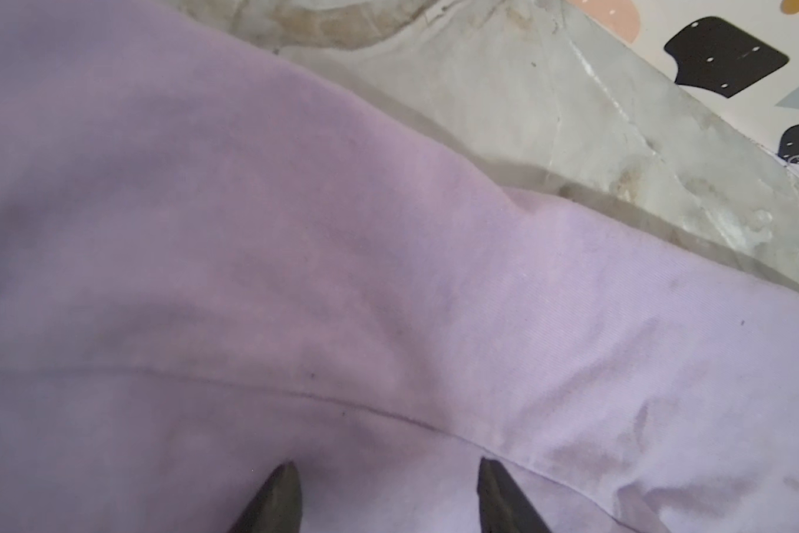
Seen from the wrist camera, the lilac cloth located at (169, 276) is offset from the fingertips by 1.9 inches to the left.
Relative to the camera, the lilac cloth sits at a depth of 3.4 inches.
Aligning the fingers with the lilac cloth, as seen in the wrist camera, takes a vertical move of 1.8 inches up.
